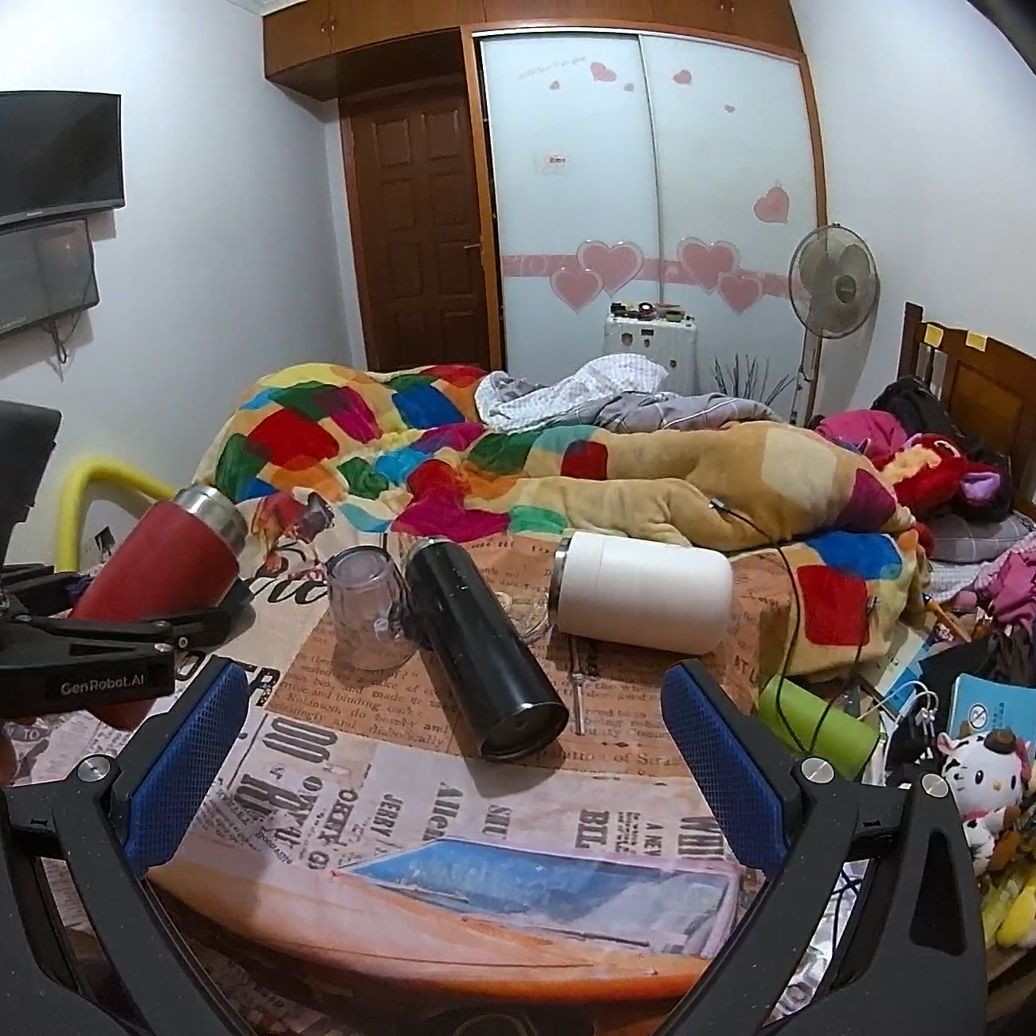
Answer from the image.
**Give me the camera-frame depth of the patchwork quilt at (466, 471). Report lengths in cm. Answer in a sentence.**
The z-distance from the camera to the patchwork quilt at (466, 471) is 88.1 cm.

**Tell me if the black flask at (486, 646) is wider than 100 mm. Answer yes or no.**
No.

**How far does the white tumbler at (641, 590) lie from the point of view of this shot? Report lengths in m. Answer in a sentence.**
In camera coordinates, the white tumbler at (641, 590) has a depth of 0.339 m.

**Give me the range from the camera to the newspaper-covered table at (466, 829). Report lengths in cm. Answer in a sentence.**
The distance from the camera to the newspaper-covered table at (466, 829) is 27.2 cm.

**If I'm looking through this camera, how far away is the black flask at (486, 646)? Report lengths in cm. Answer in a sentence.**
Seen from the camera, the black flask at (486, 646) lies at a depth of 32.7 cm.

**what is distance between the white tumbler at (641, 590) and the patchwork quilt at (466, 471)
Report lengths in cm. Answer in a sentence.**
The 3D distance between the white tumbler at (641, 590) and the patchwork quilt at (466, 471) comes to 57.3 cm.

